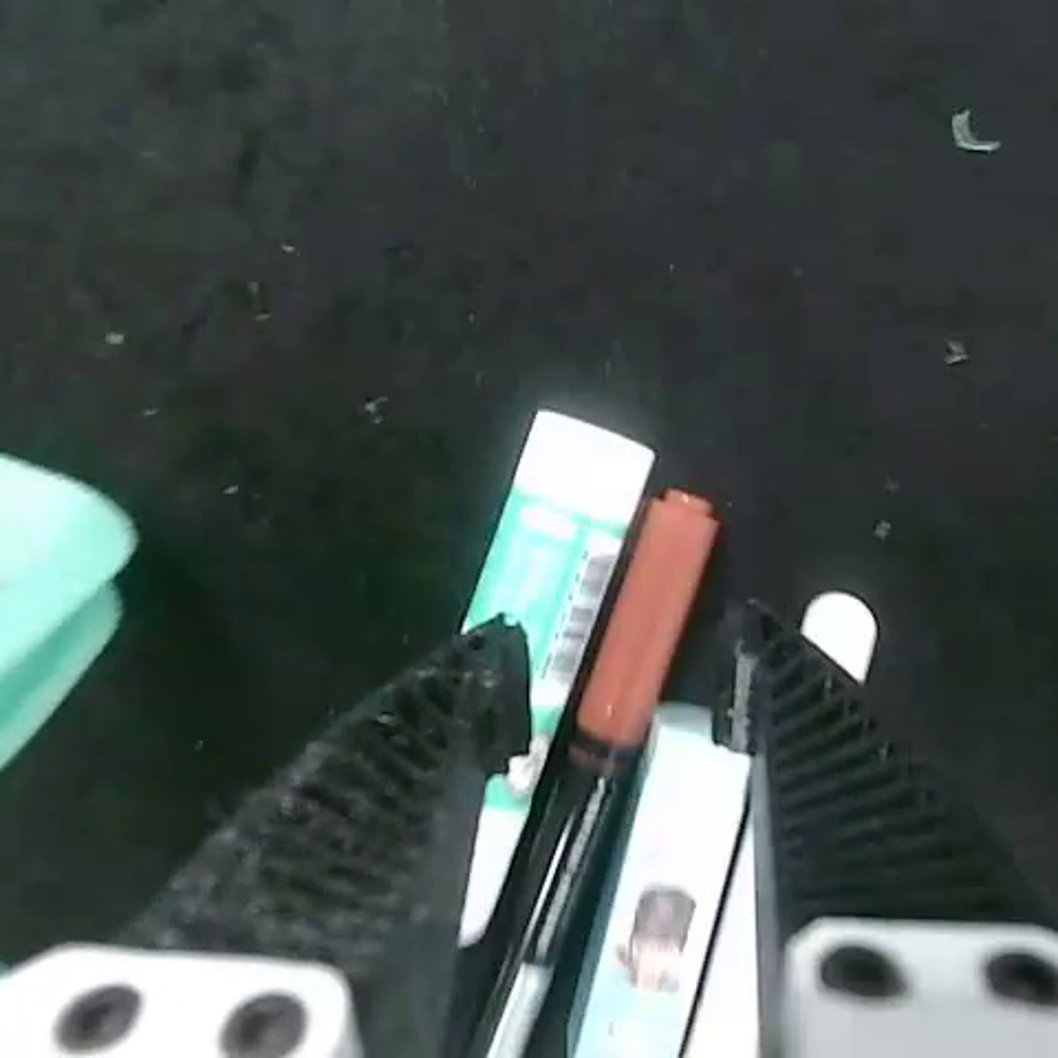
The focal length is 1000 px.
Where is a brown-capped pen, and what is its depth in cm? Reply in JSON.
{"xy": [646, 607], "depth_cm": 16.1}
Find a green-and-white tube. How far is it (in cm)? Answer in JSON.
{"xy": [563, 541], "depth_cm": 15.3}
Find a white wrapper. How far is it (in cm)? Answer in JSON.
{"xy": [660, 884], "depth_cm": 15.7}
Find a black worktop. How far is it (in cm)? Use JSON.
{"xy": [913, 265], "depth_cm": 16.8}
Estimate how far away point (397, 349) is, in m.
0.166
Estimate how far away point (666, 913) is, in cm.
15.7
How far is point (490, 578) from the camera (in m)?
0.156
